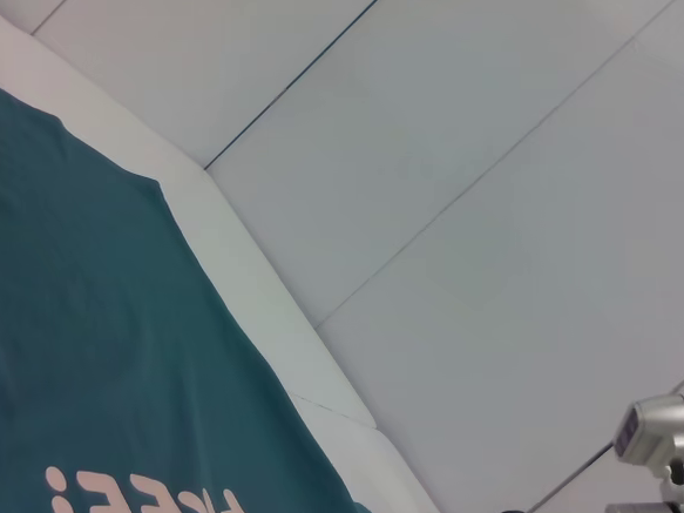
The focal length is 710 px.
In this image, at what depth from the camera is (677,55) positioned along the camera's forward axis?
3.006 feet

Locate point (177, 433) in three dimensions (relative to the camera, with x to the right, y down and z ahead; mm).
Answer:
(-107, 116, 466)

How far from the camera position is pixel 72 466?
35.3 centimetres

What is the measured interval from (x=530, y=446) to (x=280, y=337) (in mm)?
323

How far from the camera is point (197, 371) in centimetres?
56.6

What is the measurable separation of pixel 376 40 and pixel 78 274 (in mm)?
765

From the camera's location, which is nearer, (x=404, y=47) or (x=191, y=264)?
(x=191, y=264)

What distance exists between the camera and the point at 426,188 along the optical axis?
1033mm

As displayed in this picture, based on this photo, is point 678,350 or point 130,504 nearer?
point 130,504

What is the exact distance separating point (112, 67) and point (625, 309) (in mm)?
759

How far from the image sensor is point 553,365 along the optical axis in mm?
875

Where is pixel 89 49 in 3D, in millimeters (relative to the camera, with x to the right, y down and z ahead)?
(-347, -285, 987)

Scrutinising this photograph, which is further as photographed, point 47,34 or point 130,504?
point 47,34

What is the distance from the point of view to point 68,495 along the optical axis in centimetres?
33.5

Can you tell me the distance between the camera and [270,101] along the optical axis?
1218mm

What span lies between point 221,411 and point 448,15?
2.529 feet

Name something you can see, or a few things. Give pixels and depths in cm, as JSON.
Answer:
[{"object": "shirt", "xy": [75, 330], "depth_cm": 45.6}]

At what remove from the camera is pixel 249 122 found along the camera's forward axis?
4.016 feet
